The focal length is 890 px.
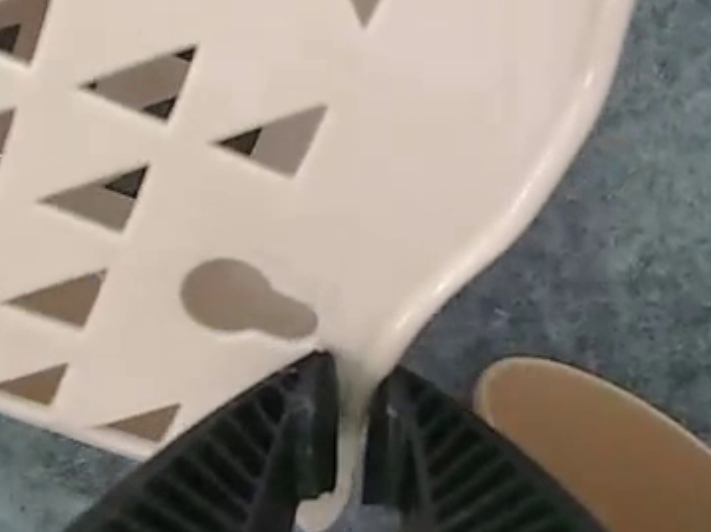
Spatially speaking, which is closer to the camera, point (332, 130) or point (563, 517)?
point (563, 517)

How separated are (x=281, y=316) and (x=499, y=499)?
0.179ft

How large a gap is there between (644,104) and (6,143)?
0.413ft

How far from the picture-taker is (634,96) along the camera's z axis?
184 mm

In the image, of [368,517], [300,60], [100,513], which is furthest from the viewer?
[368,517]

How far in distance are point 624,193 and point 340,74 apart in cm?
9.6

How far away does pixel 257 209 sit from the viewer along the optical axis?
0.127 m

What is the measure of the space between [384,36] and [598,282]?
0.340 feet

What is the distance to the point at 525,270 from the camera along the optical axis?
0.196 meters

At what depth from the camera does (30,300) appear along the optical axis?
138mm

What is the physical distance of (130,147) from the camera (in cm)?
12.2

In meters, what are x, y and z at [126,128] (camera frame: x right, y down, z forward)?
(-0.030, -0.018, 0.120)

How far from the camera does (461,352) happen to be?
0.202 m

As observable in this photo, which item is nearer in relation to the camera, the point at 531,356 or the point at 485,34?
the point at 485,34

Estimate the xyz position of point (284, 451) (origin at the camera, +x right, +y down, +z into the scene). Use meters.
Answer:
(-0.009, 0.023, 0.114)

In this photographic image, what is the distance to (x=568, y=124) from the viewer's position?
4.94 inches

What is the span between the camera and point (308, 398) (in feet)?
0.400

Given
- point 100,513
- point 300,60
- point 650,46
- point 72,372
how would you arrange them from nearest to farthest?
point 100,513, point 300,60, point 72,372, point 650,46

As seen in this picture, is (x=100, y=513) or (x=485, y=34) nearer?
(x=100, y=513)

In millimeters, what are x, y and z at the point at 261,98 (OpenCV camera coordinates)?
(-12, -22, 119)

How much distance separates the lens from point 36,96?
0.117m

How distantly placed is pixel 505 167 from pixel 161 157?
0.157 feet
